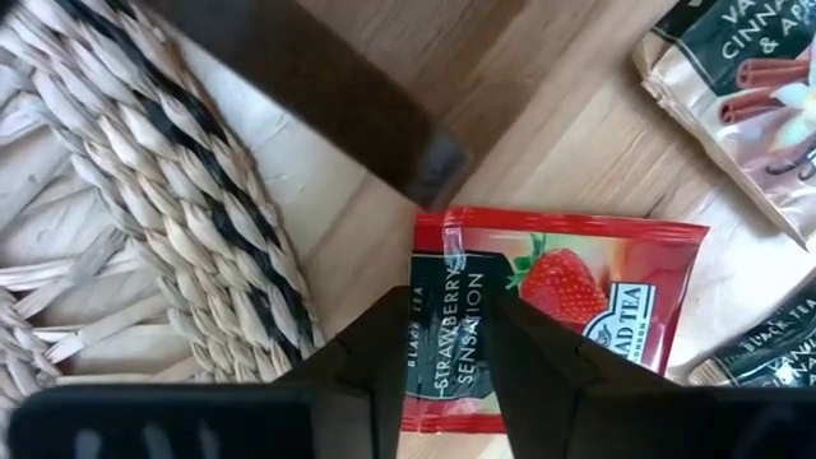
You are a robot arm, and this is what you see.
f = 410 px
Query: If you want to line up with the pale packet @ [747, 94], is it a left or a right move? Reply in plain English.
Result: Going by the photo, right.
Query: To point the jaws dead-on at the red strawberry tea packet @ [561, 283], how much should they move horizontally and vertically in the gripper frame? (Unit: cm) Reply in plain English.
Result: The offset is 3 cm right and 1 cm up.
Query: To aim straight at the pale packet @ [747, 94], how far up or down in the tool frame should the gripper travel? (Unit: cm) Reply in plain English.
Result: Offset is 5 cm up.
